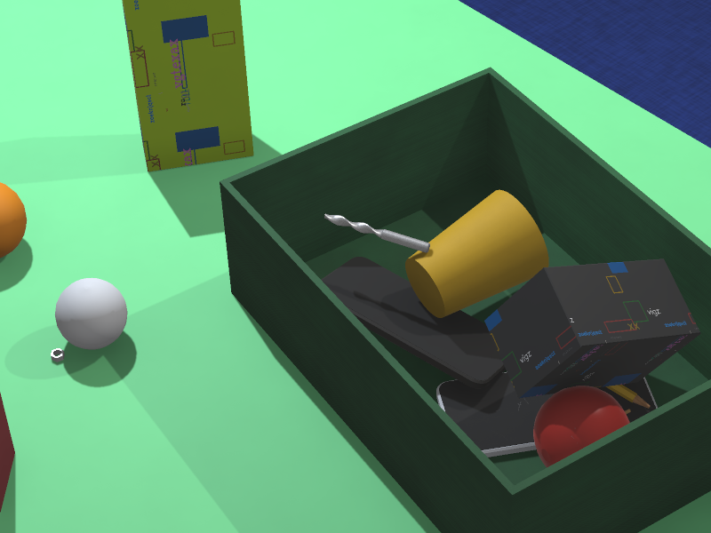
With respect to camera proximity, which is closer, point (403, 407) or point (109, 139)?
point (403, 407)

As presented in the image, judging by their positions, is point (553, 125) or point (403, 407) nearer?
point (403, 407)

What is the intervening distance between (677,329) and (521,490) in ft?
0.699

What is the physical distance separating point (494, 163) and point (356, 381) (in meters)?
0.311

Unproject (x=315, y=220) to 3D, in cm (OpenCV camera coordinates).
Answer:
(-3.3, -3.8, 142.5)

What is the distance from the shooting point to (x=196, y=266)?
1.451 m

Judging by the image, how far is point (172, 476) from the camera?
1.283 meters

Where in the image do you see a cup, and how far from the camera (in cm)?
(478, 256), 132.7 cm

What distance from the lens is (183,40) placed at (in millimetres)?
1458

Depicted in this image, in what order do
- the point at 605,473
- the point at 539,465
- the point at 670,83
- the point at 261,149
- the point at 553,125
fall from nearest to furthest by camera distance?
the point at 605,473
the point at 539,465
the point at 553,125
the point at 261,149
the point at 670,83

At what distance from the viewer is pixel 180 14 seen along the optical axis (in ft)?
4.726

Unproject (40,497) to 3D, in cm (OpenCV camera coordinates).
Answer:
(-23.2, 16.9, 127.2)

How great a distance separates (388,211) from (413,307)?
5.26 inches

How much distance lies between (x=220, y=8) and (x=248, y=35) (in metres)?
0.251

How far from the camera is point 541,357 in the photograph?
121.7 cm

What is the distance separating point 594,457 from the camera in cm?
113.7

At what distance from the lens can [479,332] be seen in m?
1.357

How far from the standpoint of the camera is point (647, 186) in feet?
4.957
